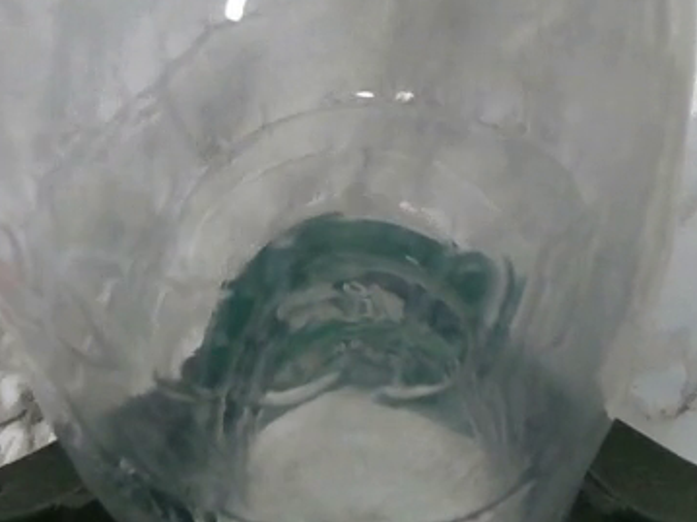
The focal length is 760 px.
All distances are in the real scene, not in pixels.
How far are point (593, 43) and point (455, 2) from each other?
5.7 centimetres

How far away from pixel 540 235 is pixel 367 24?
11.3 cm

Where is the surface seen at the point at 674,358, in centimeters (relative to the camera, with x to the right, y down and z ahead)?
(11.4, 3.4, 25.8)

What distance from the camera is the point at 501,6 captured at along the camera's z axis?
29.0 cm

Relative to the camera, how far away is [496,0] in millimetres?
291

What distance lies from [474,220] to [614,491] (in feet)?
0.69

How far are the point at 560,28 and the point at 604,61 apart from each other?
21mm

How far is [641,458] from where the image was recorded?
0.278 feet

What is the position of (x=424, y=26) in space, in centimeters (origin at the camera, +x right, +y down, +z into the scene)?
(3.0, -9.3, 30.0)

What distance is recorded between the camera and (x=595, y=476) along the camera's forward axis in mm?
80

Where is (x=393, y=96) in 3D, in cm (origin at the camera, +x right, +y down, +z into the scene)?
(1.8, -6.5, 30.1)

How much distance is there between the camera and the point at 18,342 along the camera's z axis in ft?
1.20

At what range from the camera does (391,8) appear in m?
0.31

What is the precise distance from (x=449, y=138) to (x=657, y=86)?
0.08 m

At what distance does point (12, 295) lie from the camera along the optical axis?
366 mm

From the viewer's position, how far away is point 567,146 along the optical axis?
0.905ft

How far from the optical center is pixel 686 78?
0.27m

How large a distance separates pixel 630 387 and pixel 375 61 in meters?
0.16
